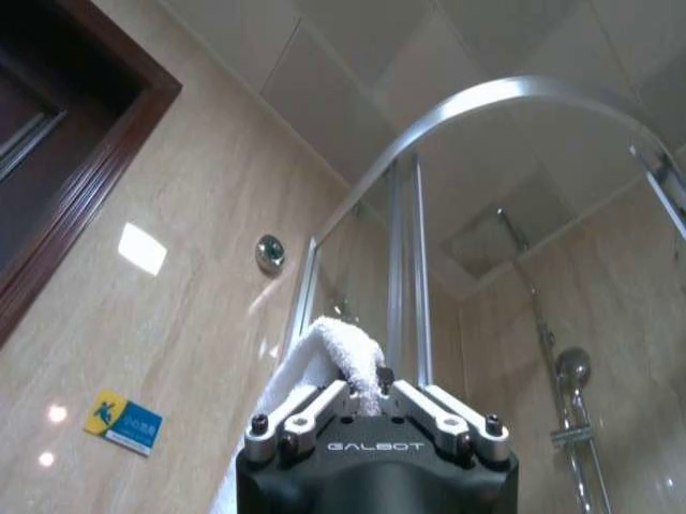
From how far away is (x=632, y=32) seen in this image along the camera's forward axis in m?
1.054

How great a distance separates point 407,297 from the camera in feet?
2.281

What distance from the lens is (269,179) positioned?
48.82 inches

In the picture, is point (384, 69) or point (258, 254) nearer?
point (258, 254)

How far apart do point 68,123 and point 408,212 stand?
37.20 inches

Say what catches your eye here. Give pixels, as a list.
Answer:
- towel (333, 353)

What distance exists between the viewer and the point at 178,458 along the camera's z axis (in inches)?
29.17

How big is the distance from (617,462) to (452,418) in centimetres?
118.1

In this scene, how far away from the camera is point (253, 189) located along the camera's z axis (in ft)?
3.848

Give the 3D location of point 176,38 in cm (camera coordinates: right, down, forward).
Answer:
(-58.2, -57.4, 119.0)

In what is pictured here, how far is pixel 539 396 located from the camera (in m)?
1.219

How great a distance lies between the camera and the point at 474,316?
1.578 m

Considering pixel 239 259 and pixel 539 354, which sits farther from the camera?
pixel 539 354

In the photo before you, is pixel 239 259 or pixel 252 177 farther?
pixel 252 177

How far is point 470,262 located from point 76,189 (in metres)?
1.443

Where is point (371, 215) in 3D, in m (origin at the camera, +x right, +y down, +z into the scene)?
(0.077, -0.104, 1.063)

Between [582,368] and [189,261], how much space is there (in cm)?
124.8

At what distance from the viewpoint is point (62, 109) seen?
96.1 centimetres
